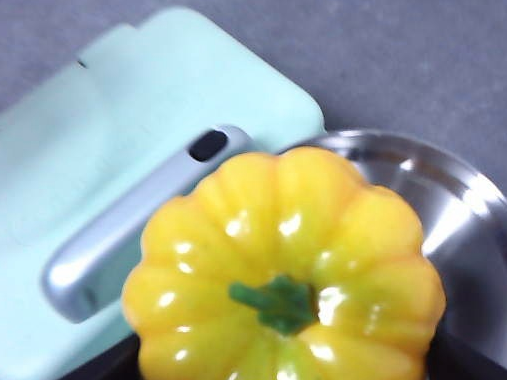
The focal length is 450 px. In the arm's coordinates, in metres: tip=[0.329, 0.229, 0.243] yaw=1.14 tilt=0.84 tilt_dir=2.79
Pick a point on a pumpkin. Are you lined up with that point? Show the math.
Pumpkin: at (283, 302)
Spot straight below the gripper: (290, 343)
Offset right in the picture ≈ 0.000 m
Offset up in the picture ≈ 0.002 m
Picture right, in the arm's axes = (cos(yaw), sin(yaw)) = (cos(1.14), sin(1.14)) = (0.418, 0.909)
Picture up, in the arm's axes = (-sin(yaw), cos(yaw)) = (-0.909, 0.418)
Move = offset right * picture right + offset up * picture up = 0.000 * (0.418, 0.909) + 0.002 * (-0.909, 0.418) = (-0.002, 0.001) m
Target = tip + move = (0.329, 0.229) + (-0.002, 0.001) = (0.327, 0.230) m
Length of the move = sqrt((-0.002)^2 + 0.001^2) = 0.002 m
Lined up (within 0.02 m)? 0.002 < 0.02, so yes
